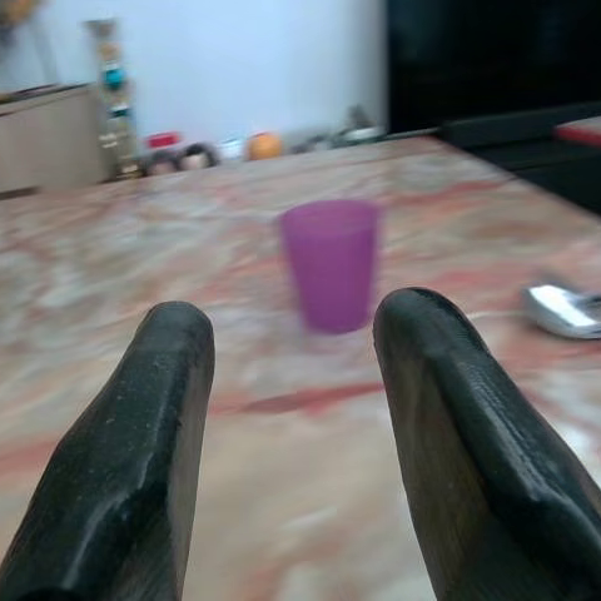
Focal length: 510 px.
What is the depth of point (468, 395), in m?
0.07
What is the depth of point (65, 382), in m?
0.37
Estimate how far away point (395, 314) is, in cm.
10.2
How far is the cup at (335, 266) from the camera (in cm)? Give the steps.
Actual size ~ 6.1 cm
Endpoints: (288, 266), (376, 266)
Size in the image = 376 - 288 = 88 px
Distance = focal length * actual size / size in the image = 510 * 6.1 / 88 = 35.4 cm
